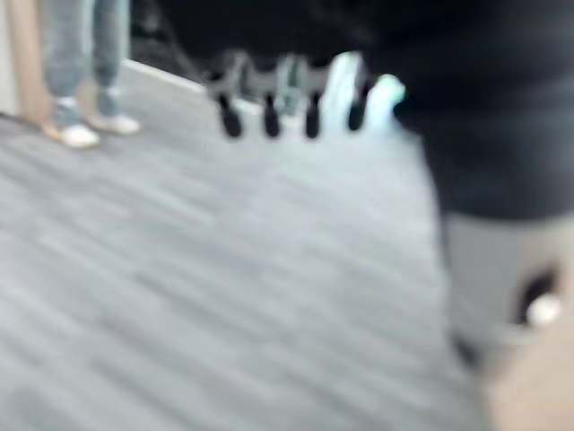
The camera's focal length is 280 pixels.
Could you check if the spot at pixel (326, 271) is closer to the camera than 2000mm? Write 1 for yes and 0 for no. 1
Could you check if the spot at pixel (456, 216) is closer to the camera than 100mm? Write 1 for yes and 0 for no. 0
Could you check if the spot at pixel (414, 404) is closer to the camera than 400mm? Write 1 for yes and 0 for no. 0
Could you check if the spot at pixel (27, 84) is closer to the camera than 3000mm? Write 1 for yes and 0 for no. 1
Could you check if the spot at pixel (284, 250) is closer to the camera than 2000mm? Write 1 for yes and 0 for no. 1
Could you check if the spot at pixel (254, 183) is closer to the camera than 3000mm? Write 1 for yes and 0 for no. 1
